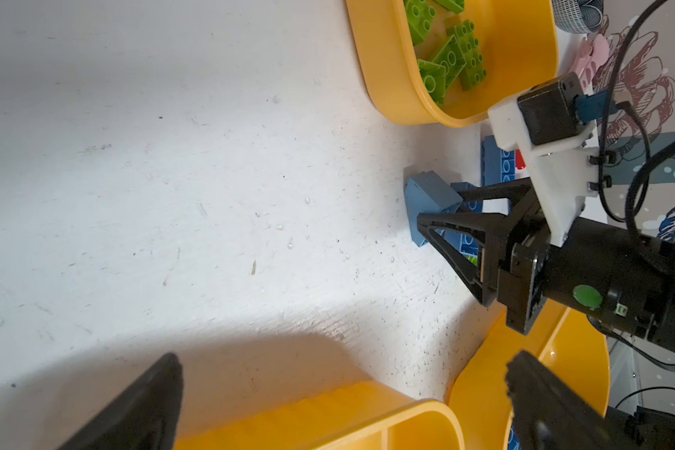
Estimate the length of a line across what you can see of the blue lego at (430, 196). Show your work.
Actual span ≈ 4.7 cm
Endpoints: (408, 220), (444, 181)
Span in pixels = √((444 − 408)² + (220 − 181)²) = 53 px
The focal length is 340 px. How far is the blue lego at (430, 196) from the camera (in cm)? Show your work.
Depth = focal length × actual span / span in pixels = 340 × 4.7 / 53 = 30.2 cm
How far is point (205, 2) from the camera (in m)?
0.207
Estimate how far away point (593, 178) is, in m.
0.217
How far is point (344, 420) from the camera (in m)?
0.193
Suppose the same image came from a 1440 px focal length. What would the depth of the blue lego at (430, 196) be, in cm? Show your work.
Depth = focal length × actual span / span in pixels = 1440 × 4.7 / 53 = 127.7 cm
